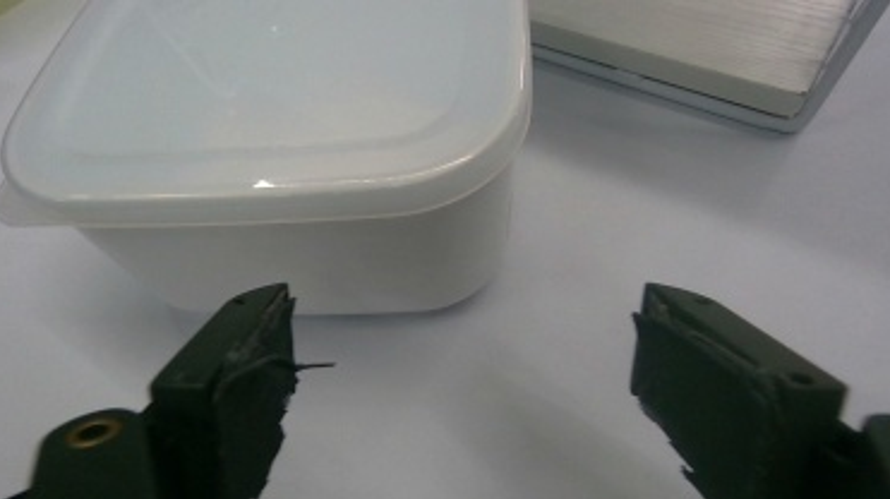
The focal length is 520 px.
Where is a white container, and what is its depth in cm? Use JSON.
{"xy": [217, 195], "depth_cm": 10.9}
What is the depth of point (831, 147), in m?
0.171
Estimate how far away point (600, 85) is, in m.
0.199
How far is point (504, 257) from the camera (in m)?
0.166
